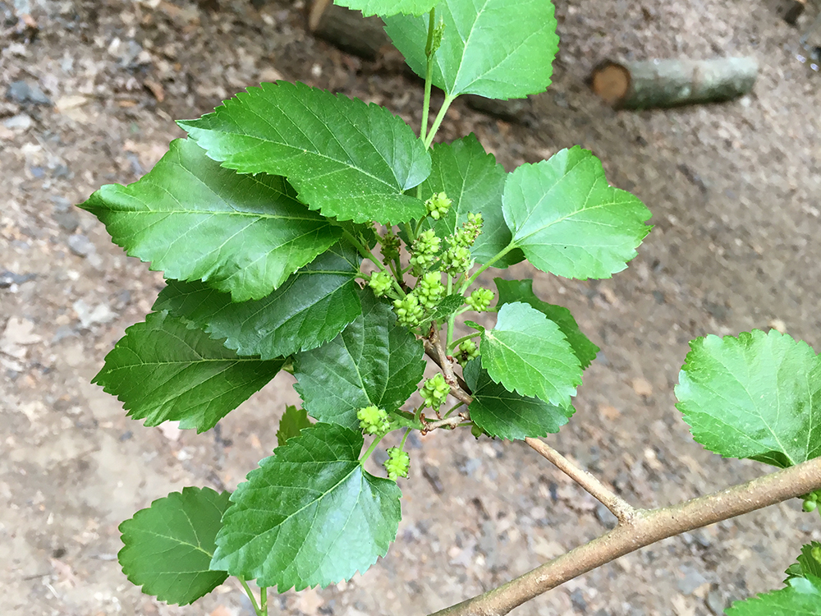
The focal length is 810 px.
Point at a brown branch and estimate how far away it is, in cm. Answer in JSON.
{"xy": [585, 480], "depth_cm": 31.9}
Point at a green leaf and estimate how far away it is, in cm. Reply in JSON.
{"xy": [213, 222], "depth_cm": 28.4}
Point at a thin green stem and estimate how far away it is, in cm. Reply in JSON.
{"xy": [428, 75], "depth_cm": 31.8}
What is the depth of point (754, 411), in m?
0.31
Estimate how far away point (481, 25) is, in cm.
35.0
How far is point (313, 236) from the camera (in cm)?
28.9
